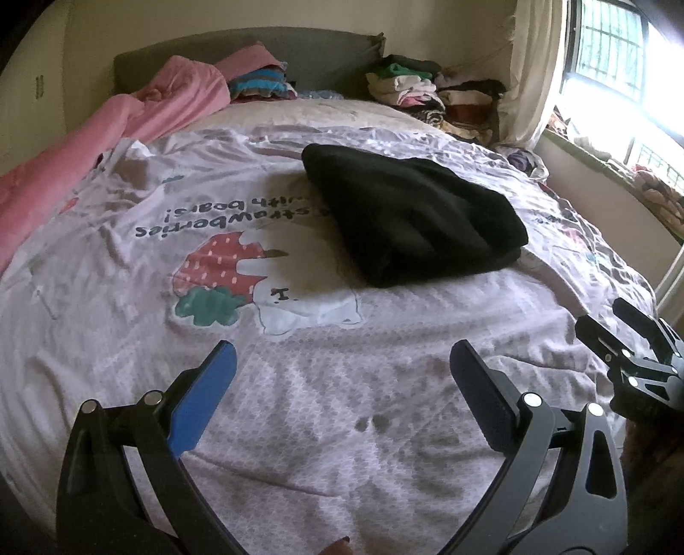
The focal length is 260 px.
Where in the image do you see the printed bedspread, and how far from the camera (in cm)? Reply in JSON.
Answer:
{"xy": [299, 384], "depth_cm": 14.2}

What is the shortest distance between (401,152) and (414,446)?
0.571 m

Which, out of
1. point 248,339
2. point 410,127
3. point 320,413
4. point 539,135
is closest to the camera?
point 320,413

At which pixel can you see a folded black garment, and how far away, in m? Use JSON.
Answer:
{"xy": [411, 214], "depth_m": 0.203}

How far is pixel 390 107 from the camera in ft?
4.992

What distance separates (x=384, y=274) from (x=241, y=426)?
0.150 metres

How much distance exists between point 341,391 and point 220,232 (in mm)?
198

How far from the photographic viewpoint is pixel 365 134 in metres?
0.612

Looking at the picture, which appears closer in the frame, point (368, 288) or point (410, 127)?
point (368, 288)

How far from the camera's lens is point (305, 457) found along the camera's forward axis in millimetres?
111

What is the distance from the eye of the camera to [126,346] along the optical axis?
0.448 ft

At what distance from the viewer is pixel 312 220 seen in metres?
0.280

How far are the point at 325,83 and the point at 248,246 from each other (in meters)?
1.941

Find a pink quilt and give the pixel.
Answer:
[107, 132]

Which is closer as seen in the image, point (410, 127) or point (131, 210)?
point (131, 210)

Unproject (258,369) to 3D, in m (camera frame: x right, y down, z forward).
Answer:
(-0.050, 0.058, 0.144)

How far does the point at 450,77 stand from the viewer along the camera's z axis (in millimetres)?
1410

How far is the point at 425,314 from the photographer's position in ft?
0.633

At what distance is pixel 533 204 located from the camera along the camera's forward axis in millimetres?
444

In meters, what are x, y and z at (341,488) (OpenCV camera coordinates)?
(0.000, 0.112, 0.102)
